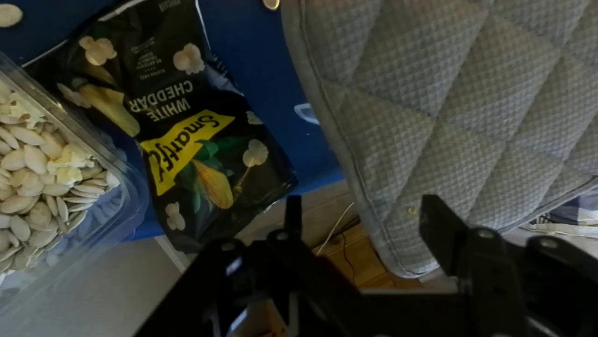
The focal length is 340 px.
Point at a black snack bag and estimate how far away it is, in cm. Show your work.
Position in the image: (138, 70)
Endpoints: (99, 20), (253, 217)
Span in pixels = sqrt((253 - 99)^2 + (217 - 20)^2) = 250 px
Real span: about 16.1 cm
Depth = focal length * real span / span in pixels = 340 * 16.1 / 250 = 21.9 cm
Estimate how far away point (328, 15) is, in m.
0.148
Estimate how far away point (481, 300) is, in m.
0.082
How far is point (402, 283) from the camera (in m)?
1.192
